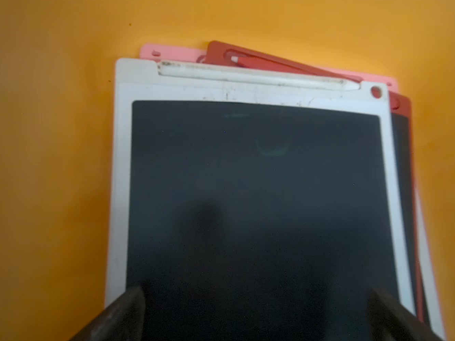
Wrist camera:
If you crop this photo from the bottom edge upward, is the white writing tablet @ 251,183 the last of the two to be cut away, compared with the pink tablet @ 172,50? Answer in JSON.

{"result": "no"}

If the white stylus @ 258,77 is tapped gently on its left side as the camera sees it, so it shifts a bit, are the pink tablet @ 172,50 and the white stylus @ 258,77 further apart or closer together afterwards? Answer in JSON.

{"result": "further apart"}

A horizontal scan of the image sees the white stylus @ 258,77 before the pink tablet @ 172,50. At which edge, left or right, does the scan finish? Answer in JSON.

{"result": "left"}

